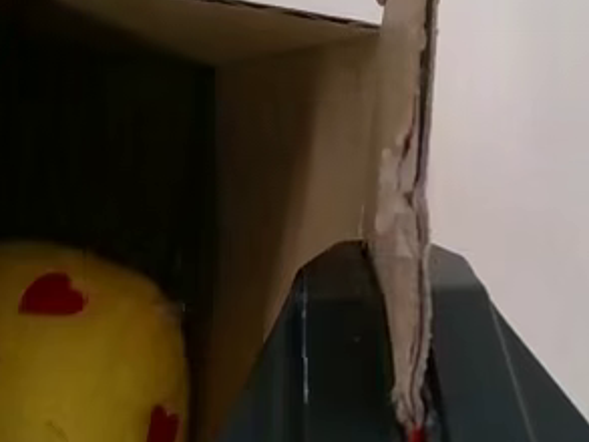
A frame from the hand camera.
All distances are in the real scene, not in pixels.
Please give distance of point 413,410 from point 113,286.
The real-world distance between point 413,410 and point 113,286 is approximately 3.2 in.

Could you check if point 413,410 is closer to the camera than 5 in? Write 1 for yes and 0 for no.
1

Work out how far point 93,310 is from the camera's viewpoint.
Point 93,310 is at a depth of 5.1 in.

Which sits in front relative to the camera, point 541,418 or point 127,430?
Of point 541,418 and point 127,430, the camera is closer to point 541,418.

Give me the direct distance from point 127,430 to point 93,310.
The distance separating point 127,430 and point 93,310 is roughly 0.8 in.

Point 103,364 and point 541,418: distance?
In the real scene, point 103,364 and point 541,418 are separated by 3.1 in, point to point.

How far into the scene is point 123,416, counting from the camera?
From where the picture was taken, point 123,416 is about 4.9 in away.

